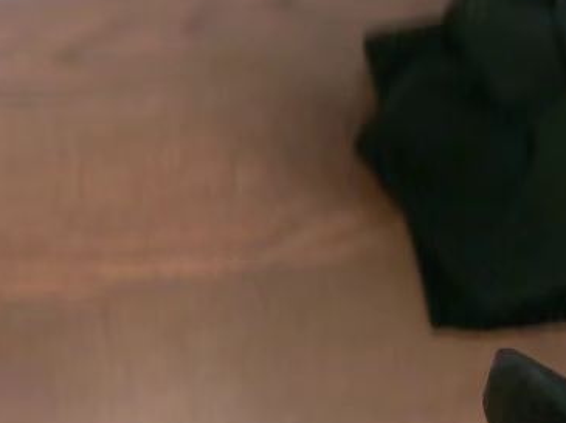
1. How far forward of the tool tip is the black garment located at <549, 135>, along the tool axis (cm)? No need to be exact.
23 centimetres.
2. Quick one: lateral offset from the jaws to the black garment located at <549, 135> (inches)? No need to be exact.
Right by 8 inches.
